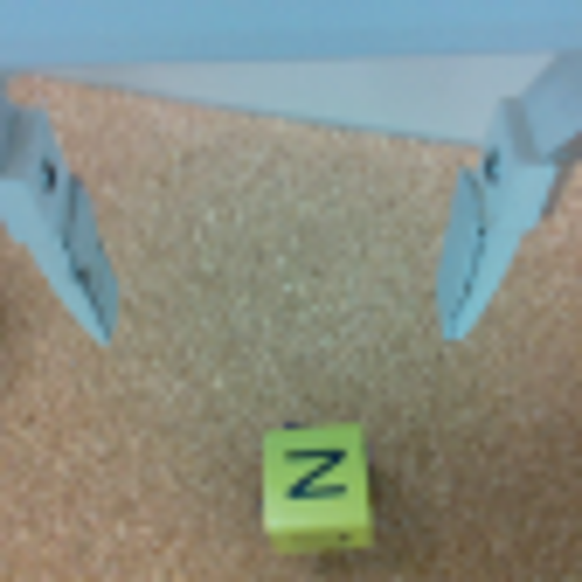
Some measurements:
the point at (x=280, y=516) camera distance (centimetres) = 25
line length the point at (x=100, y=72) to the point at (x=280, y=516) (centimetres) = 32
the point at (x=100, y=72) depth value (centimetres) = 45
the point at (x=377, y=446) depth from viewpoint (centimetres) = 32
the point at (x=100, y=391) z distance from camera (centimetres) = 35
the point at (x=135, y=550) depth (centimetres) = 31
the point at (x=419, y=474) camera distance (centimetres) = 31
